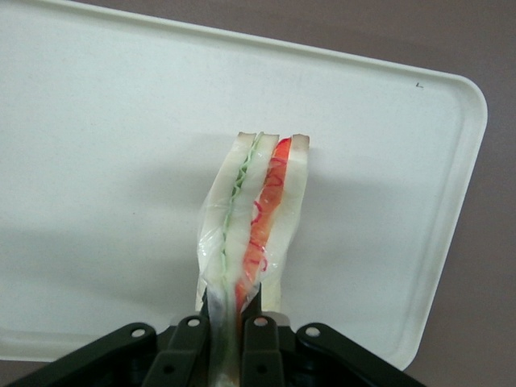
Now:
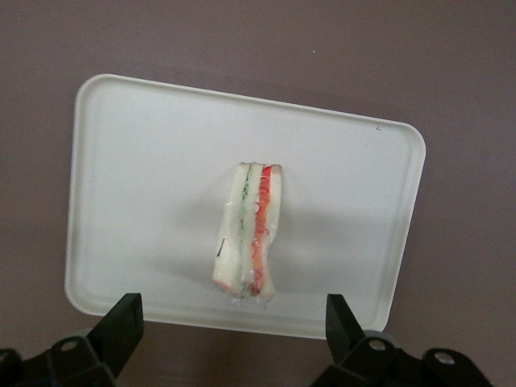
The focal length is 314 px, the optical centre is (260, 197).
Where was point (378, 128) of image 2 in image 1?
[418, 85]
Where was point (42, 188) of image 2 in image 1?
out of view
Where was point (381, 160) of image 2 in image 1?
[420, 133]
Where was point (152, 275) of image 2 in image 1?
[91, 298]
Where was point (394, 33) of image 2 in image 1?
out of view
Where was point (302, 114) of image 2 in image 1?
[307, 61]
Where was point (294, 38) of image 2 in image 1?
out of view
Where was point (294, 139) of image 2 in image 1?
[294, 99]
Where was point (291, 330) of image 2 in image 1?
hidden
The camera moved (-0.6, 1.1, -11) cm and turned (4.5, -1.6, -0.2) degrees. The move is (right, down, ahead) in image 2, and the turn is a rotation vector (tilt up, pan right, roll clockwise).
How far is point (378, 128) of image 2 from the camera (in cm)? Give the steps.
Same point in image 1: (418, 85)
Lens distortion: small
Without the rotation = (418, 85) rotated by (-4.5, 1.6, 0.2) degrees = (425, 111)
Shift in x = 425 − 378 = 47 px
Pixels from centre = 425 − 260 = 165 px
Depth = (focal length × move right − pixels from centre × move ahead) / shift = (314 × (-0.6) − 165 × (-11)) / 47 = (-188.4 − (-1815)) / 47 = 1626.6 / 47 = 34.6 cm
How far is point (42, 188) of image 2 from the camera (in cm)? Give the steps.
Same point in image 1: out of view, so can't triangulate
Depth by eye ≈ 33.5 cm
